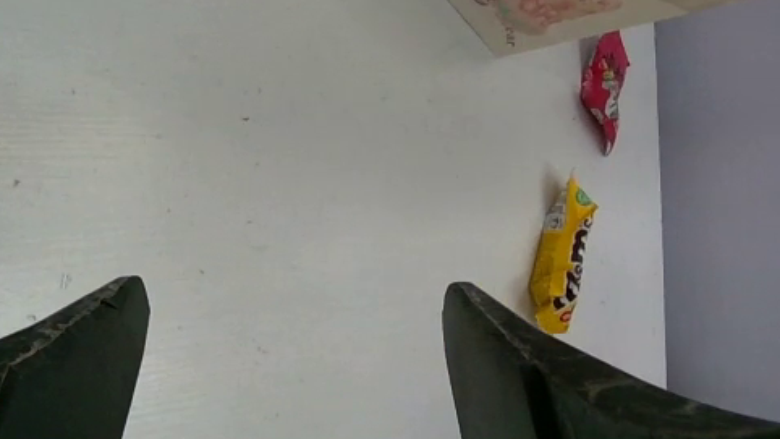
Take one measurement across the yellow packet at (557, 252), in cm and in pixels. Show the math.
True size ≈ 3.3 cm
Edge pixels: (539, 249), (581, 258)
Apparent size = sqrt((581 - 539)^2 + (258 - 249)^2) = 43 px
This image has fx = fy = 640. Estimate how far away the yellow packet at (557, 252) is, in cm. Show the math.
Depth = focal length * true size / apparent size = 640 * 3.3 / 43 = 49.1 cm
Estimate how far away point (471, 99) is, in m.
0.462
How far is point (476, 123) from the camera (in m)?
0.464
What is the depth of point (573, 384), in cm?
8.4
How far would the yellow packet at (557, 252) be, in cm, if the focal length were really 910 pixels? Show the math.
Depth = focal length * true size / apparent size = 910 * 3.3 / 43 = 69.8 cm
